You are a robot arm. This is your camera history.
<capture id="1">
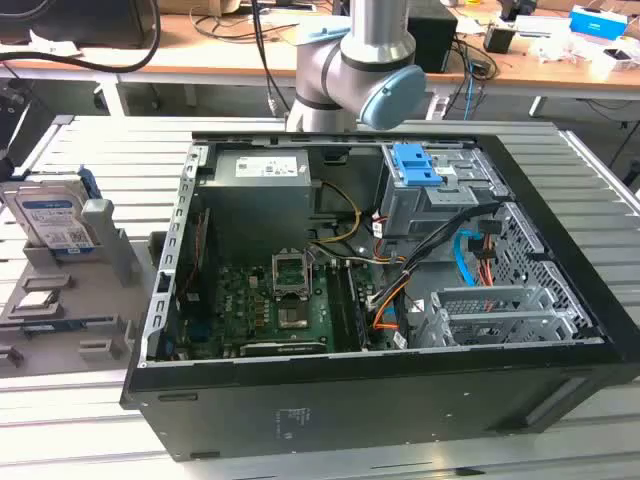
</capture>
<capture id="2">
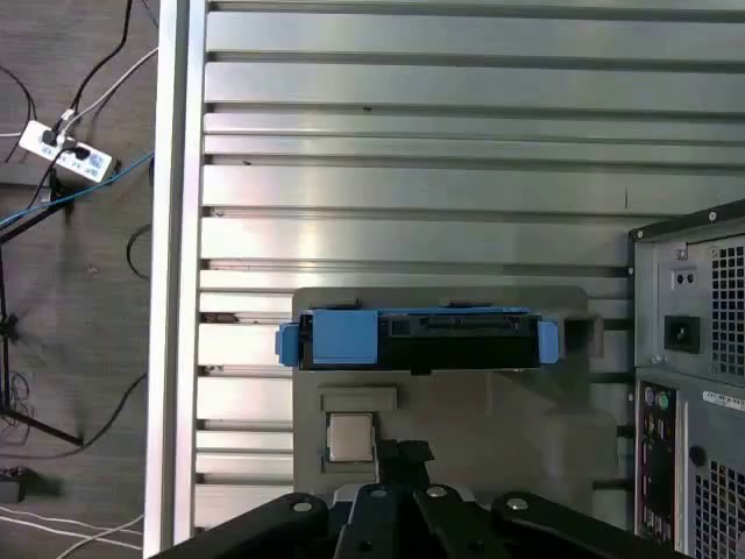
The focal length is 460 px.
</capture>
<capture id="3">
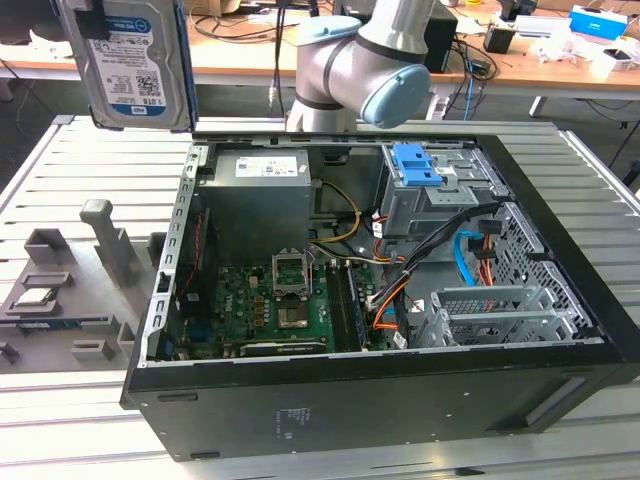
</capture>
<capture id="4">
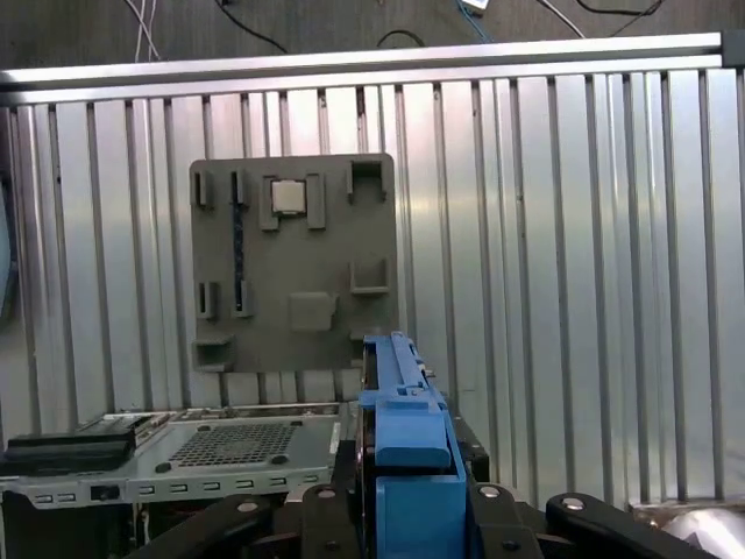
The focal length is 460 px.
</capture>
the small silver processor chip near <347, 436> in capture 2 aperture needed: 3.3 cm
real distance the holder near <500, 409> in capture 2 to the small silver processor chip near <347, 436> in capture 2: 11.3 cm
